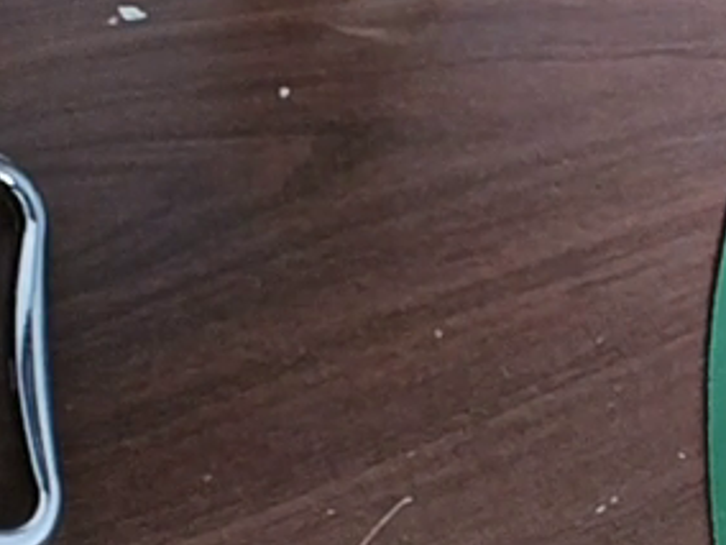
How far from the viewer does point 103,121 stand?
0.239 meters

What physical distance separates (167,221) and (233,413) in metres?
0.056

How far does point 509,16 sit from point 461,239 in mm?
91

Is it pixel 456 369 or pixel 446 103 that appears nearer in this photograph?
pixel 456 369

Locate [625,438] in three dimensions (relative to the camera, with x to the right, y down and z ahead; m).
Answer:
(0.077, 0.050, 0.244)

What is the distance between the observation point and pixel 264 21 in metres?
0.265

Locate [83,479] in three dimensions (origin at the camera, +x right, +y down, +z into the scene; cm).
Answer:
(-7.0, 5.1, 20.3)

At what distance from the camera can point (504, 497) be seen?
0.750 ft

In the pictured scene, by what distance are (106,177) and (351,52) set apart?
0.289 feet

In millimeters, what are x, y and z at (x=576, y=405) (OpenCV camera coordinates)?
(62, 39, 244)

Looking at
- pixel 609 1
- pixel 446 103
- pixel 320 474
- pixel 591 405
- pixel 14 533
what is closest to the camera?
pixel 14 533

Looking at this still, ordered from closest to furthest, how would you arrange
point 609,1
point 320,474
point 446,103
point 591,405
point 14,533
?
1. point 14,533
2. point 320,474
3. point 591,405
4. point 446,103
5. point 609,1

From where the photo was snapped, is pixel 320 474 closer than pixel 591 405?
Yes

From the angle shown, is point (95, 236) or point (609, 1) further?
point (609, 1)

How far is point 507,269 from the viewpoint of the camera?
25.4 cm

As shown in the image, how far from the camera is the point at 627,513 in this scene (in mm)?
236

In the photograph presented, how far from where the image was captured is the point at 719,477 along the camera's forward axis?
245mm

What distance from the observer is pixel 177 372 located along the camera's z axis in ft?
0.719

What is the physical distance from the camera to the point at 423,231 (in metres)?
0.252

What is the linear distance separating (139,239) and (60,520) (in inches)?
3.08

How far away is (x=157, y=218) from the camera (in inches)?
9.15

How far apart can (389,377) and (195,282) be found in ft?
0.192
